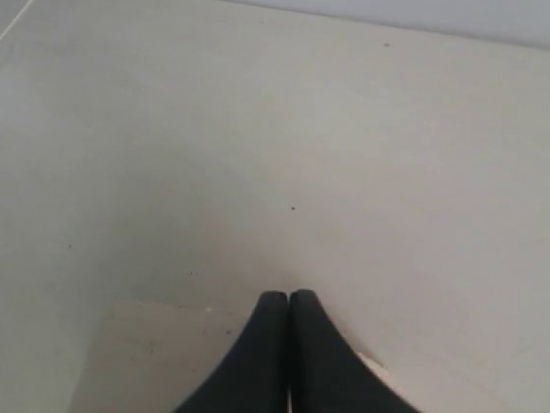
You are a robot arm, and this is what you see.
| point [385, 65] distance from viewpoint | 27.5 cm |
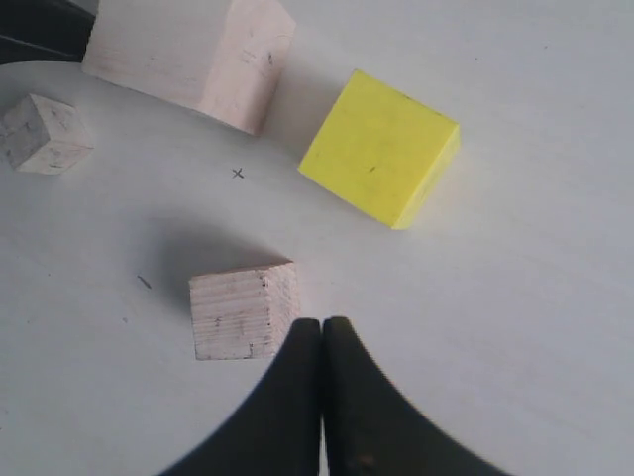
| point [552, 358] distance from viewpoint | 27.4 cm |
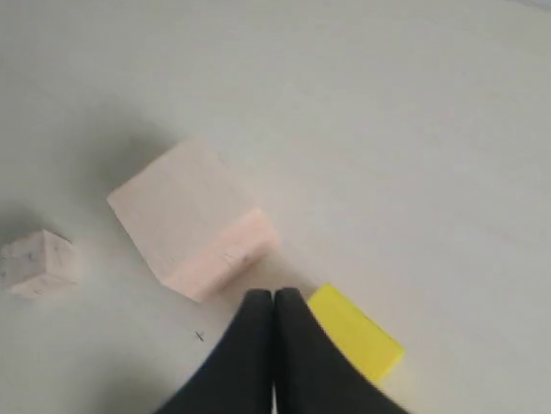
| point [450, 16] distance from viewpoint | 42.7 cm |
